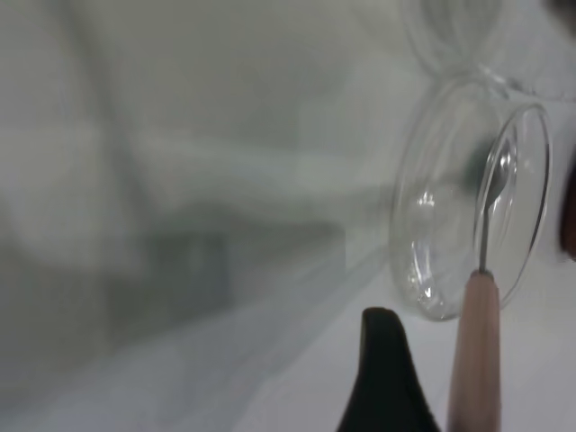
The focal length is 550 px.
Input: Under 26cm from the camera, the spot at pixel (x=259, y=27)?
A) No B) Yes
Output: B) Yes
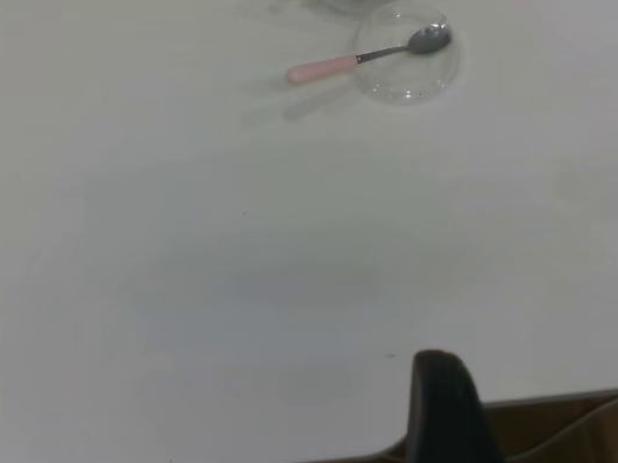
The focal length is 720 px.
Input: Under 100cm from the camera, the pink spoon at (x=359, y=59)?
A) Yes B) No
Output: A) Yes
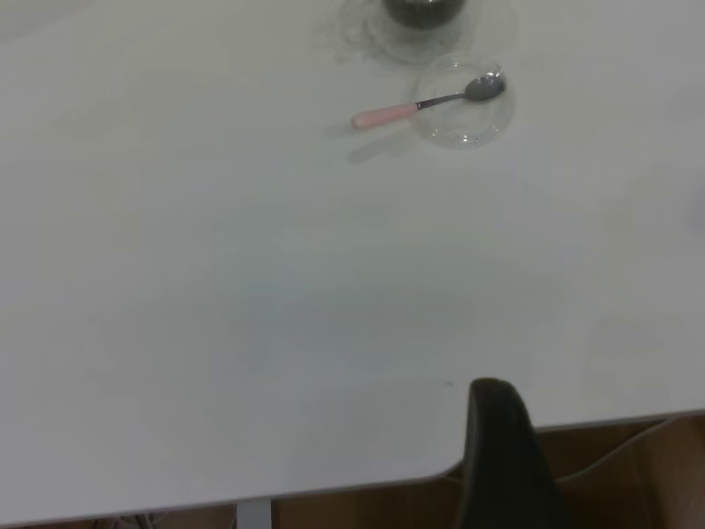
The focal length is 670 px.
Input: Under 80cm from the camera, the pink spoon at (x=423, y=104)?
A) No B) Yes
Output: B) Yes
